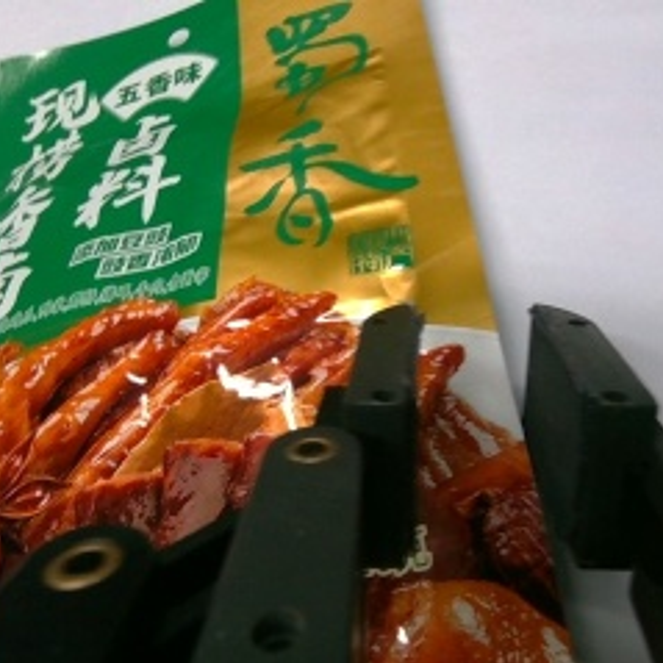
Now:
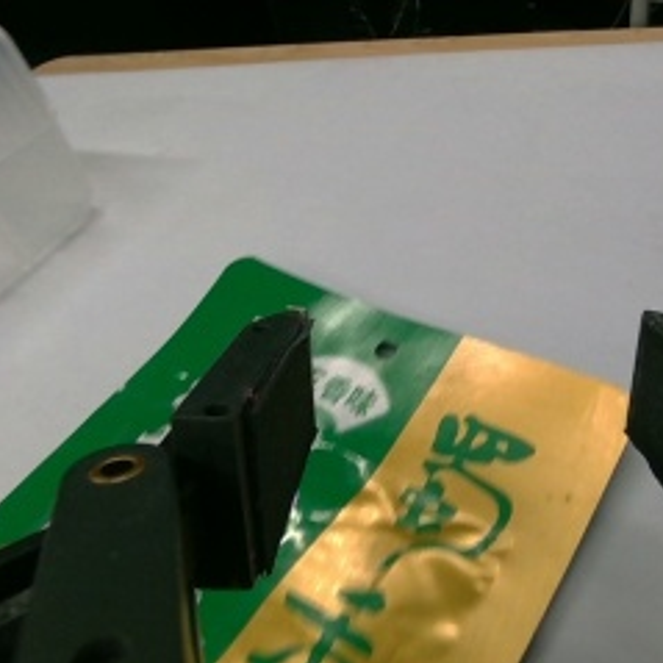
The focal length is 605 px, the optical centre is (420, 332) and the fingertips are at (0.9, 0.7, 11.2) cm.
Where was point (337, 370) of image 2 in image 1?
[147, 75]
